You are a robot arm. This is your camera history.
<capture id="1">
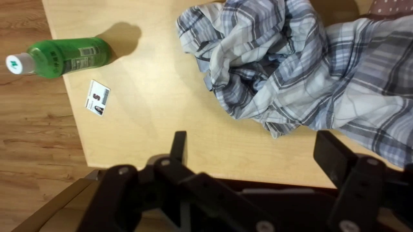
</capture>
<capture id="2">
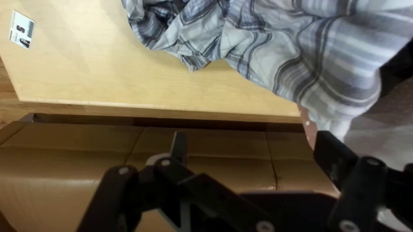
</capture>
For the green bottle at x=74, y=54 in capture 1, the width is seven centimetres.
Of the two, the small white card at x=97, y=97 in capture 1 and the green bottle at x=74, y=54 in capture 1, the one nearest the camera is the green bottle.
